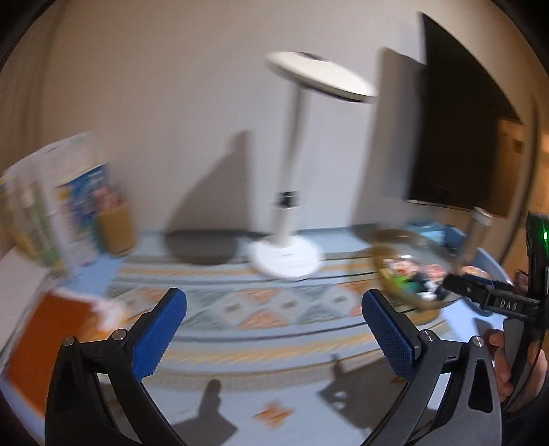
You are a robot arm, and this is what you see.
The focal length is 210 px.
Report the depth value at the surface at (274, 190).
49.4 centimeters.
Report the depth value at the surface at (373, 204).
55.1 centimeters.
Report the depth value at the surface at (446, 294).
31.4 centimeters.
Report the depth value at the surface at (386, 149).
47.0 centimeters.
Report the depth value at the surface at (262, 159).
45.2 centimeters.
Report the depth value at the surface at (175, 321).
9.3 centimeters.
